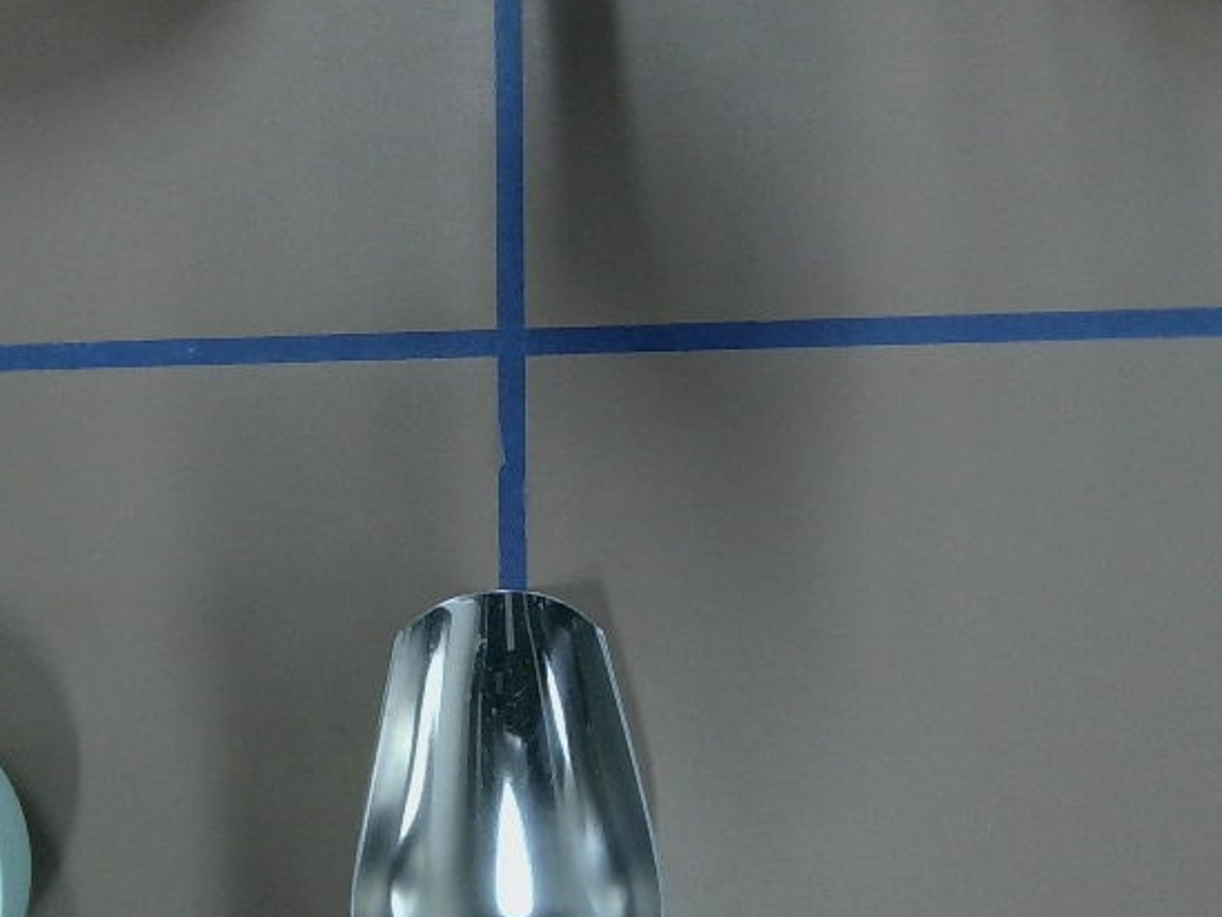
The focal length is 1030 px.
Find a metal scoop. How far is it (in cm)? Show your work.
Position in the image: (506, 822)
Opposite edges: (366, 805), (646, 805)
Span in pixels = 646 - 366 = 280 px
Real span ≈ 9.3 cm
Distance from the camera = focal length * real span / span in pixels = 1030 * 9.3 / 280 = 34.2 cm
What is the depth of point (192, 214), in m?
0.385
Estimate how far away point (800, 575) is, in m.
0.360
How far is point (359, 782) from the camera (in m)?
0.368
